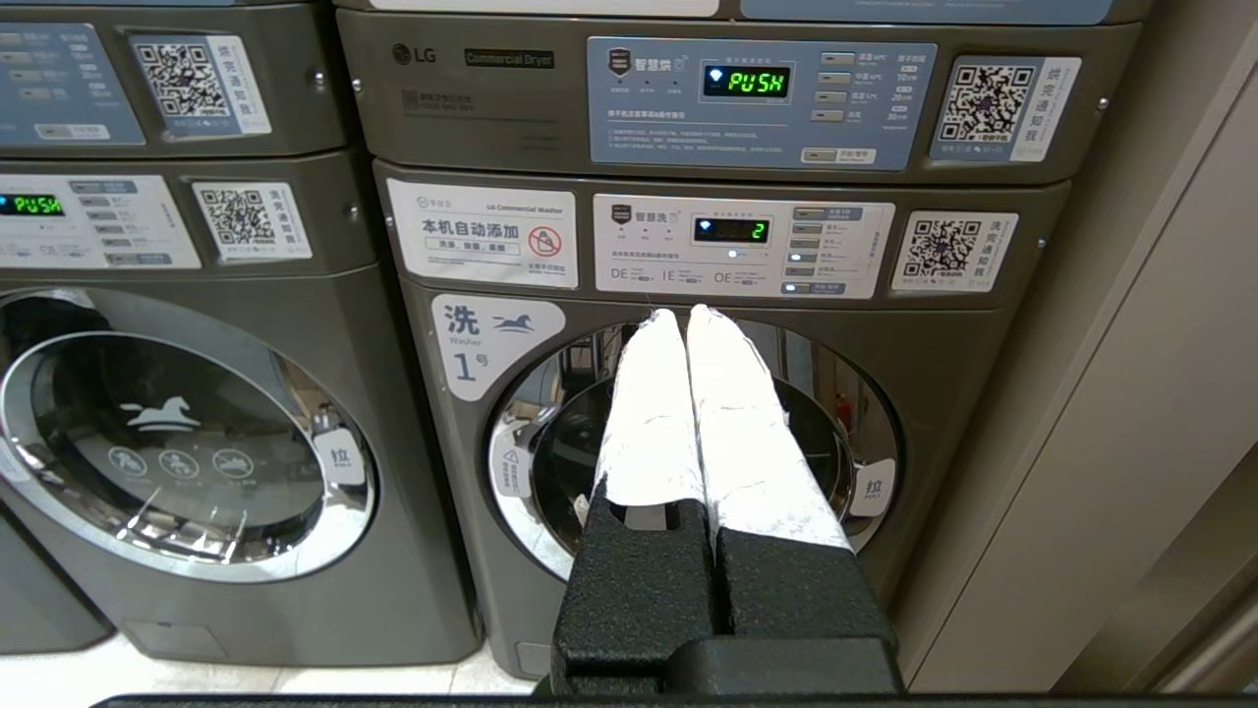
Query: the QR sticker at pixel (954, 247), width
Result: 0.105 m
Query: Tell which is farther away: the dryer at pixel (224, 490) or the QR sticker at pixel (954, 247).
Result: The dryer
